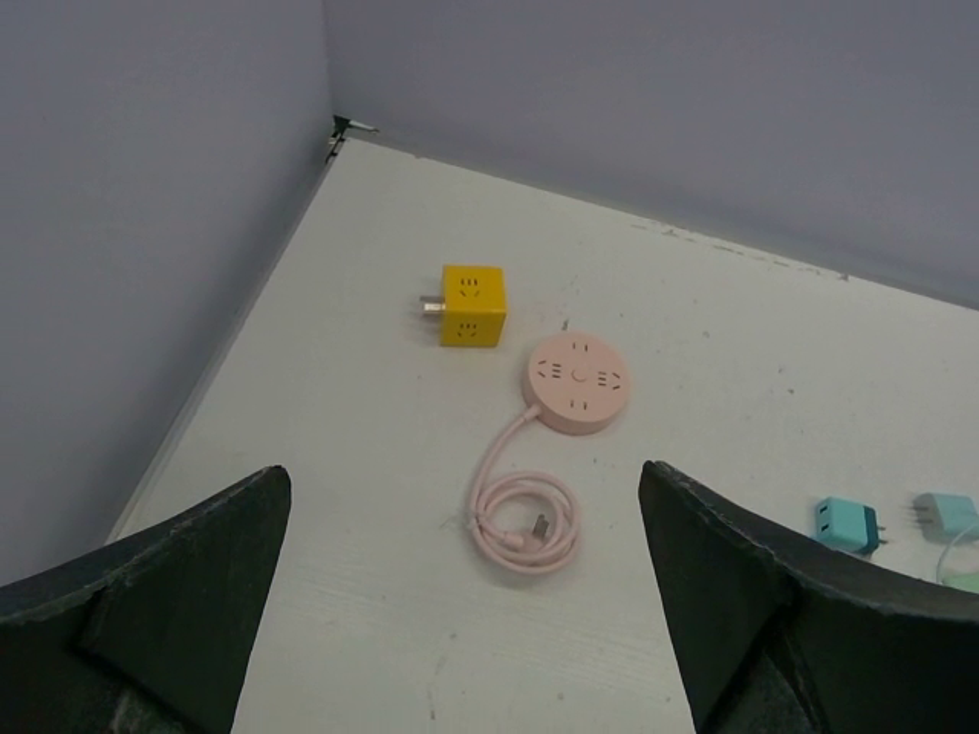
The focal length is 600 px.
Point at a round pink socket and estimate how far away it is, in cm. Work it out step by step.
Pixel: (575, 375)
Endpoints: (538, 345), (611, 419)
Span in the image = sqrt((611 - 538)**2 + (419 - 345)**2) = 104 px
Real span ~ 10.0 cm
Depth = focal length * real span / span in the image = 600 * 10.0 / 104 = 57.7 cm
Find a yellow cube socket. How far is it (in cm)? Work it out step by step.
Pixel: (470, 305)
Endpoints: (424, 305), (505, 305)
Span in the image = 505 - 424 = 81 px
Real span ~ 8.1 cm
Depth = focal length * real span / span in the image = 600 * 8.1 / 81 = 60.0 cm
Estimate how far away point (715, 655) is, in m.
0.102
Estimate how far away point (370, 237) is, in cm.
65.7
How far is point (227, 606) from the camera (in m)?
0.110
